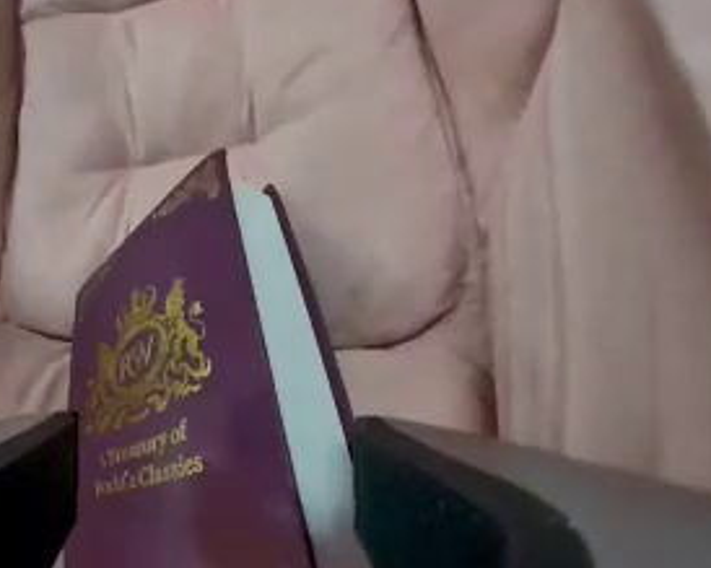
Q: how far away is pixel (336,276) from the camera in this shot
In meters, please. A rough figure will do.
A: 0.21
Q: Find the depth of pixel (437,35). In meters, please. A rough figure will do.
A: 0.19
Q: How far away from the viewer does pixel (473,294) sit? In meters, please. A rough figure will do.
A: 0.21
